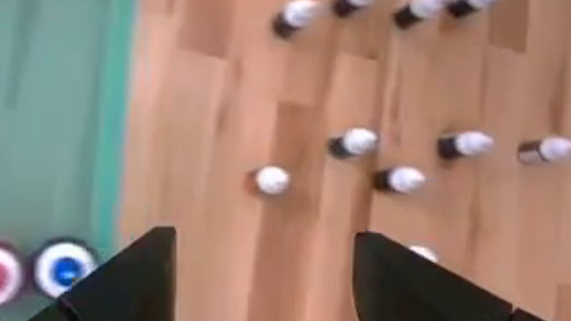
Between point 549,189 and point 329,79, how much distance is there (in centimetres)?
22.3

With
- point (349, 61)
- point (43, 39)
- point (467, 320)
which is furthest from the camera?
point (349, 61)

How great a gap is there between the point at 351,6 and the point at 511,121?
0.581ft

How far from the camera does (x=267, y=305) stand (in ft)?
1.387

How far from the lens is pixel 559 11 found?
558 millimetres

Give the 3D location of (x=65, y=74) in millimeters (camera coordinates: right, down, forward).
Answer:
(-147, -58, 383)

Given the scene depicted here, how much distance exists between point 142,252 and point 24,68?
0.327 meters

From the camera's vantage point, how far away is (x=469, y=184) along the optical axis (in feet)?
1.645

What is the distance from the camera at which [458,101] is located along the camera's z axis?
1.660ft

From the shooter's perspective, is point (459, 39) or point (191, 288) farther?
point (459, 39)

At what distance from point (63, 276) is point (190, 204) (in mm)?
139

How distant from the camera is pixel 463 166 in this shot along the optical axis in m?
0.501

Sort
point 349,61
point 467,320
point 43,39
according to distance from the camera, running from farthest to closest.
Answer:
point 349,61
point 43,39
point 467,320

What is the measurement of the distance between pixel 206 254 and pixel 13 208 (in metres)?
0.131

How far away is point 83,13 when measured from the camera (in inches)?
15.43

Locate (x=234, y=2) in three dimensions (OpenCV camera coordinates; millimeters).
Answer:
(-39, -117, 437)

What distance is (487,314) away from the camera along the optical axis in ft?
0.249

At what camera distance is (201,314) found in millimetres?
403

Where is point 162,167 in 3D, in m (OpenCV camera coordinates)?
(-0.085, 0.005, 0.403)

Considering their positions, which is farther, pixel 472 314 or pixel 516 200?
pixel 516 200

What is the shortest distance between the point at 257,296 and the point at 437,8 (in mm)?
257

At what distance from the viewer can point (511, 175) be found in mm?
519
